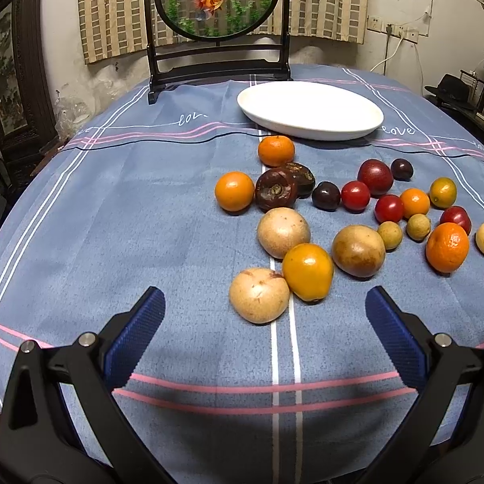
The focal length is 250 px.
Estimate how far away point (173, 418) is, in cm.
10.3
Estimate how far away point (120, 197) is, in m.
0.254
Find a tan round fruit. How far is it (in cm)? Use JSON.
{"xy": [259, 295], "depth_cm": 15.2}
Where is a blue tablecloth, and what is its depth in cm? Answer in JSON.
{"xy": [104, 223], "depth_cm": 22.3}
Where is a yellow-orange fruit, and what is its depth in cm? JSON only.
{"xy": [307, 271], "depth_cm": 16.0}
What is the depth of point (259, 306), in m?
0.150
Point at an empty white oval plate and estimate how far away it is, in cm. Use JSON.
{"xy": [310, 109], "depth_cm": 42.2}
